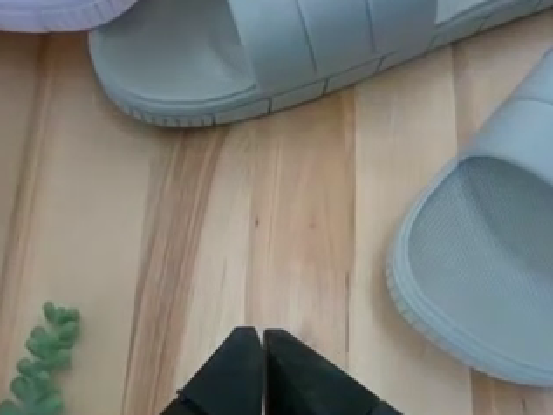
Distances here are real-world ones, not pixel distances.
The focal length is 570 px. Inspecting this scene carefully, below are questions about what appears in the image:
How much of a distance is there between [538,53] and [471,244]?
5.04 inches

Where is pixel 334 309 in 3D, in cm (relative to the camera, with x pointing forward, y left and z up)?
(24.1, -2.4, -4.3)

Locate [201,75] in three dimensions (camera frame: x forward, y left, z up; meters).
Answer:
(0.243, 0.032, 0.056)

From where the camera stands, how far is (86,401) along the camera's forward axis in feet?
0.694

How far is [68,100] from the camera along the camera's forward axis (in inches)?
10.23

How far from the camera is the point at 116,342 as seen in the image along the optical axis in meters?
0.222

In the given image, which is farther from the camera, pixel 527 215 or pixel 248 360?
pixel 527 215

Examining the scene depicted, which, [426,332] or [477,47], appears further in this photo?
[477,47]

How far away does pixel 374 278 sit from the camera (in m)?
0.249

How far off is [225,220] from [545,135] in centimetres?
12.5

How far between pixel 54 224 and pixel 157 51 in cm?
8.7

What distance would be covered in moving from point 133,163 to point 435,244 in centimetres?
13.3

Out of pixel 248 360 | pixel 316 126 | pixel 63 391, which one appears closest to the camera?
pixel 248 360

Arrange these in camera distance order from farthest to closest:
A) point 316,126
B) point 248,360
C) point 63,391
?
point 316,126, point 63,391, point 248,360

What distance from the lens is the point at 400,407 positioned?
0.230 m

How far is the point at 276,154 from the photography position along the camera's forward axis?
264 mm

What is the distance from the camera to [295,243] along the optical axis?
250 millimetres

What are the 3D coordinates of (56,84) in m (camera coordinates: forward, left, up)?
(0.262, 0.104, 0.058)

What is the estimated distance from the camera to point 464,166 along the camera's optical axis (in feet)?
0.773

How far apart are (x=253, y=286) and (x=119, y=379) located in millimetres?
67

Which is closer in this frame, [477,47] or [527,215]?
[527,215]

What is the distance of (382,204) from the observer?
263 mm

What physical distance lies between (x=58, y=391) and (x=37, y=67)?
0.152m
